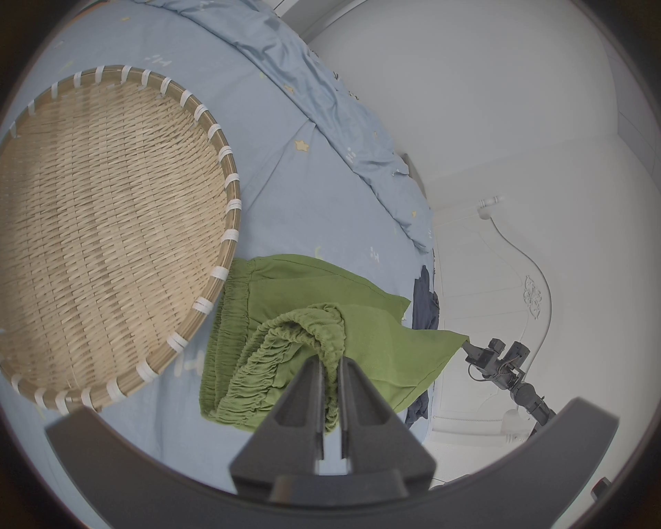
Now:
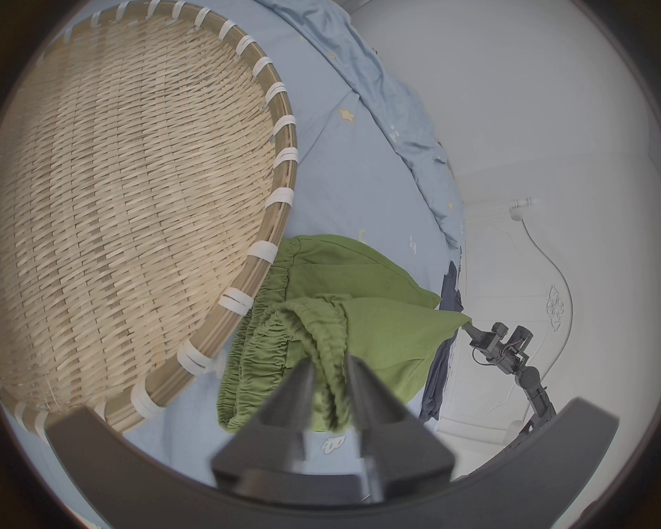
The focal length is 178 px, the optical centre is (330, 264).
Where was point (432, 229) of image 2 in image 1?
[397, 238]
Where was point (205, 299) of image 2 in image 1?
[185, 308]
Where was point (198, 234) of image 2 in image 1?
[178, 262]
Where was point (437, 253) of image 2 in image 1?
[405, 259]
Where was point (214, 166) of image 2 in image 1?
[187, 210]
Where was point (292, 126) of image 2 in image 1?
[236, 182]
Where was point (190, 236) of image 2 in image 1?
[173, 265]
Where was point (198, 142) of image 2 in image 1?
[173, 192]
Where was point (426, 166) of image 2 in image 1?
[385, 180]
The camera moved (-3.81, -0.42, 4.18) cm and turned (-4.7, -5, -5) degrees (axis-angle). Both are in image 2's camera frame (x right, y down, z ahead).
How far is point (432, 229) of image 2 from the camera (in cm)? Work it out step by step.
In image 1: (397, 238)
Lens distortion: too large to triangulate
Depth: about 54.6 cm
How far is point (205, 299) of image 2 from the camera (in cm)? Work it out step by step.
In image 1: (185, 308)
Lens distortion: too large to triangulate
Depth: about 8.8 cm
